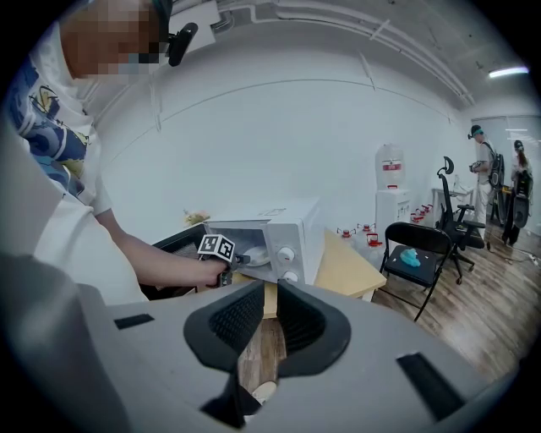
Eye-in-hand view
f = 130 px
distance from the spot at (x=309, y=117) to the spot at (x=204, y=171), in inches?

46.2 inches

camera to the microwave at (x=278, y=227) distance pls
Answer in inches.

11.5 inches

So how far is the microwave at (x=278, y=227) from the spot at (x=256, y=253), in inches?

11.1 inches

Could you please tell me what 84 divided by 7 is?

12

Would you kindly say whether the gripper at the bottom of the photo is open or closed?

Open

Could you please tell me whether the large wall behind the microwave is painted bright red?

No, the wall is white.

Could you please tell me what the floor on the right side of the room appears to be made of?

Wood or wood-look planks

